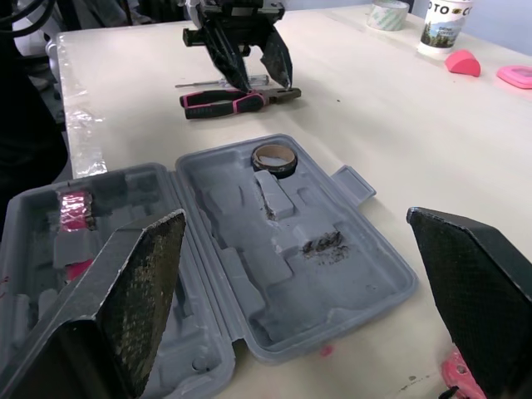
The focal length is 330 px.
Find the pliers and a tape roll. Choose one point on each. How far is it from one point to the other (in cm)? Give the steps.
Pliers: pixel (214, 103), depth ≈ 41.2 cm
Tape roll: pixel (388, 14), depth ≈ 66.2 cm
Offset in the image plane ≈ 41.1 cm
Depth offset = 66.2 − 41.2 = 25.0 cm
Straight-line distance = √(offset in the image plane² + depth offset²) = √(41.1² + 25.0²) = 48.1 cm
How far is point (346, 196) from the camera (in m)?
0.275
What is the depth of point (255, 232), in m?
0.260
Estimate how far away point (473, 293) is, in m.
0.071
